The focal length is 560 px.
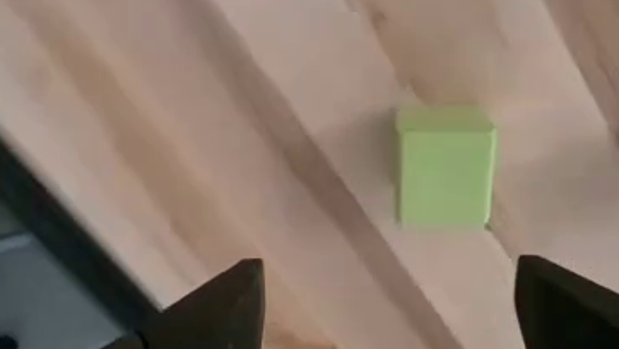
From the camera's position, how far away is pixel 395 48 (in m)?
0.18

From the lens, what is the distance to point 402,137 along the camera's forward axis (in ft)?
0.53

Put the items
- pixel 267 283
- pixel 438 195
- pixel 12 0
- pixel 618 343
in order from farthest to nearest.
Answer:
1. pixel 267 283
2. pixel 12 0
3. pixel 438 195
4. pixel 618 343

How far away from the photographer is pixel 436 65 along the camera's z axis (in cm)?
18.2

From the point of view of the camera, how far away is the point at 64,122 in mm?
205

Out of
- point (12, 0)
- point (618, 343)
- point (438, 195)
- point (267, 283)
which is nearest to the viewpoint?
point (618, 343)

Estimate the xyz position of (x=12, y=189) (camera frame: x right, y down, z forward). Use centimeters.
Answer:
(-11.2, 0.6, 21.7)

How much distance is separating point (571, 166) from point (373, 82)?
76 mm

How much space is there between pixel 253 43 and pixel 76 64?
0.06m

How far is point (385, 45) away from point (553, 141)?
0.07 m

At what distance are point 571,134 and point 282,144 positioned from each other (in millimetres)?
100

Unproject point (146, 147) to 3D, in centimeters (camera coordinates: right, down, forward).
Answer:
(-5.8, -0.9, 20.4)

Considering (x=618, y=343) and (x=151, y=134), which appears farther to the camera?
(x=151, y=134)

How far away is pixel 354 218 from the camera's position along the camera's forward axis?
0.20m

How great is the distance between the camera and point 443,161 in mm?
162

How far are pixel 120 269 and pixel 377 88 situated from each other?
124 millimetres

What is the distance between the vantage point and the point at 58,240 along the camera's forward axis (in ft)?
0.73

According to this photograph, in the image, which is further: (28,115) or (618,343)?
(28,115)

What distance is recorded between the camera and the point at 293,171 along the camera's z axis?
0.20 metres

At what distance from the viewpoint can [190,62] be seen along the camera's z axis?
191 millimetres

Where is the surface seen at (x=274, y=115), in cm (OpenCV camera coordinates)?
(-1.2, -2.0, 19.5)

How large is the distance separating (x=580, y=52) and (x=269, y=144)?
0.356 ft

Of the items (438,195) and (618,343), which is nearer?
(618,343)
